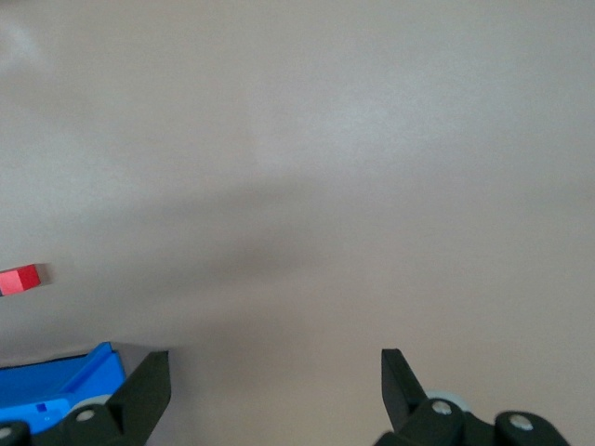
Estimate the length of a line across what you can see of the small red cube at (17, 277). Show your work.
Real size ≈ 3.6 cm
Edges: (15, 269), (21, 291)
Size in pixels = √((21 - 15)² + (291 - 269)²) = 23 px
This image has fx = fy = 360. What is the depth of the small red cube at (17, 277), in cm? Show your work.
Distance = focal length · real size / size in pixels = 360 · 3.6 / 23 = 56.3 cm
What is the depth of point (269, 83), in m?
0.520
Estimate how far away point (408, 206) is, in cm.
54.8
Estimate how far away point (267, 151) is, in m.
0.539
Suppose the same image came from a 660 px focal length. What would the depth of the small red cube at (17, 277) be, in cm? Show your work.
Distance = focal length · real size / size in pixels = 660 · 3.6 / 23 = 103.3 cm
